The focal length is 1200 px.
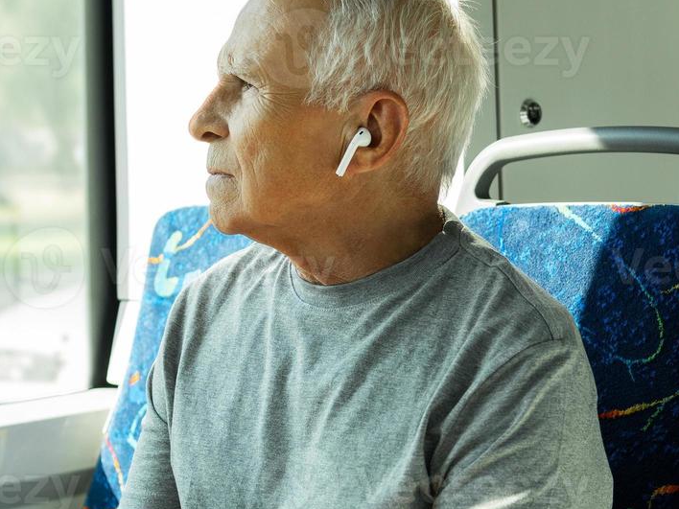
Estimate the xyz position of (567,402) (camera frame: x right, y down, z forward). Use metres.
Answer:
(0.20, 0.13, 1.02)

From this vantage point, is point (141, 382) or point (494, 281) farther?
point (141, 382)

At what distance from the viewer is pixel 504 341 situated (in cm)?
106

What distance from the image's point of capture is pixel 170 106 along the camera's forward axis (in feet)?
6.99

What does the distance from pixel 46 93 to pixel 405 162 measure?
4.13ft

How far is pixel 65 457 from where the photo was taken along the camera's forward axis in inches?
75.6

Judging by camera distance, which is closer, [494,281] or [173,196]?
[494,281]

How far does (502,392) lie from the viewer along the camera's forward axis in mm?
1028

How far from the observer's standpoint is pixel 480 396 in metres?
1.04

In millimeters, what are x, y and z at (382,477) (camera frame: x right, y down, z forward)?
(38, 201, 1073)

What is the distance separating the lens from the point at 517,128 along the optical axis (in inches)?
70.3

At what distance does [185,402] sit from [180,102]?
37.3 inches

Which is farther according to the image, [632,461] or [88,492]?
[88,492]

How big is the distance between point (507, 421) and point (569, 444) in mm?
55

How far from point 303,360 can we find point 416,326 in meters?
0.13

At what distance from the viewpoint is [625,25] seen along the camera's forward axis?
1.94m

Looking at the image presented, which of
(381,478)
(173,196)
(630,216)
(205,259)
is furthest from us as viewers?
(173,196)

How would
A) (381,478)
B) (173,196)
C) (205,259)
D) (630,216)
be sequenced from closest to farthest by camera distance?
(381,478) < (630,216) < (205,259) < (173,196)

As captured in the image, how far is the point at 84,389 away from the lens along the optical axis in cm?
223

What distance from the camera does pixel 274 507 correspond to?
3.77 ft

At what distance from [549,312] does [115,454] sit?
924mm

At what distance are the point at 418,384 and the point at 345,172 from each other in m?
0.22

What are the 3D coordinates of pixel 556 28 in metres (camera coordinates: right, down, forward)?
(0.33, -0.35, 1.84)
